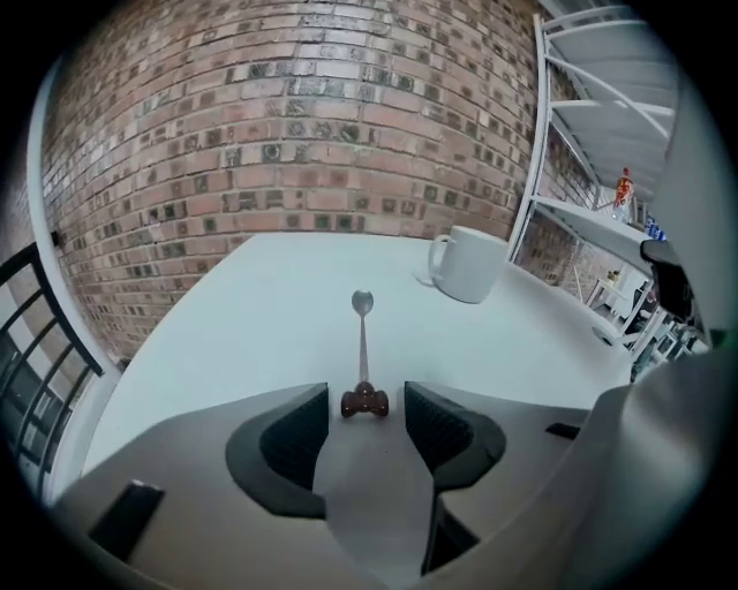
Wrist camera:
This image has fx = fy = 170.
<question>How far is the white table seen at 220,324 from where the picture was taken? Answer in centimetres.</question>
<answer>14.9 centimetres.</answer>
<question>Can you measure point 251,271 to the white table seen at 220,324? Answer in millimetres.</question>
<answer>125 millimetres.</answer>
